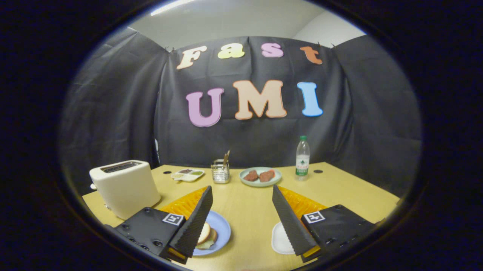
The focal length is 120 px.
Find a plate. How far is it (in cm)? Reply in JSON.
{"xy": [257, 183], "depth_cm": 49.8}
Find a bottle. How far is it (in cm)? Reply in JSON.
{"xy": [302, 156], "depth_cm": 50.9}
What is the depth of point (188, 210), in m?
0.084
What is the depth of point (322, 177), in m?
0.520
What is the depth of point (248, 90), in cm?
85.0
